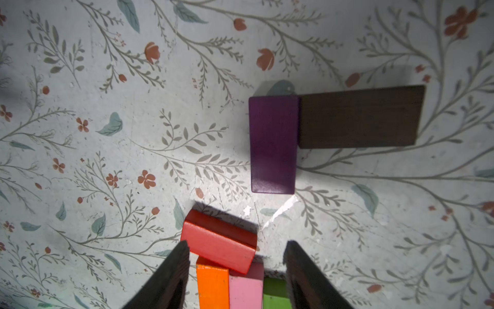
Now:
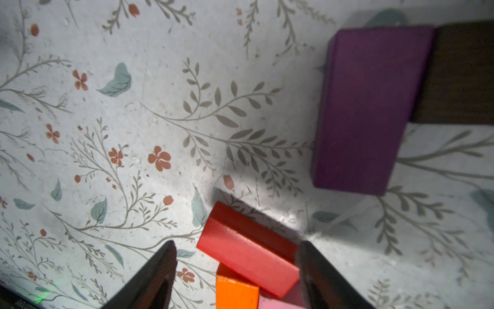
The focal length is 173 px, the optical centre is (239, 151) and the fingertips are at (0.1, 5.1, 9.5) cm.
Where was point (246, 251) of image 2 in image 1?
[215, 243]
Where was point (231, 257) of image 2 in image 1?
[205, 249]
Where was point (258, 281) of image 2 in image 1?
[227, 264]
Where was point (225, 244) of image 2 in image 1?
[200, 240]
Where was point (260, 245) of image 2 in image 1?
[226, 237]
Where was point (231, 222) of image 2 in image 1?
[204, 223]
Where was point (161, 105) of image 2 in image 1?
[145, 141]
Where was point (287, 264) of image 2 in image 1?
[246, 247]
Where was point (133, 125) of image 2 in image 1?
[125, 156]
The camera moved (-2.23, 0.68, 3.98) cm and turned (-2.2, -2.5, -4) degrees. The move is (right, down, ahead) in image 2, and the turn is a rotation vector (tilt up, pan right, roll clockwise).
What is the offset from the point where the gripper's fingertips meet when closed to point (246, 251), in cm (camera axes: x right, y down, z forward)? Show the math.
Match in image 1: (215, 243)
Lens distortion: small
Corrected for the turn = (215, 243) rotated by (2.2, 2.5, 4) degrees = (217, 233)
Shift in x = 217 - 246 = -29 px
Pixels from centre = 217 - 239 = -22 px
Depth = (focal length * move right - pixels from centre * move ahead) / shift = (173 * (-2.23) - (-22) * 3.98) / (-29) = (-385.79 - (-87.56)) / (-29) = -298.23 / (-29) = 10.3 cm
Right of the camera: about 0.4 cm
Down from the camera: about 5.6 cm
From the fingertips = (right, down, depth) - fingertips = (0.4, 5.6, 10.3) - (0.1, 5.1, 9.5) = (0.3, 0.5, 0.8) cm
Between the fingers? yes
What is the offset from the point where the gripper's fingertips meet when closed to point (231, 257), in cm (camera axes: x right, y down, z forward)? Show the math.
Match in image 1: (205, 249)
Lens distortion: small
Corrected for the turn = (205, 249) rotated by (2.2, 2.5, 4) degrees = (207, 237)
Shift in x = 207 - 231 = -24 px
Pixels from centre = 207 - 239 = -32 px
Depth = (focal length * move right - pixels from centre * move ahead) / shift = (173 * (-2.23) - (-32) * 3.98) / (-24) = (-385.79 - (-127.36)) / (-24) = -258.43 / (-24) = 10.8 cm
Right of the camera: about -0.5 cm
Down from the camera: about 6.1 cm
From the fingertips = (right, down, depth) - fingertips = (-0.5, 6.1, 10.8) - (0.1, 5.1, 9.5) = (-0.6, 1.0, 1.3) cm
Between the fingers? maybe
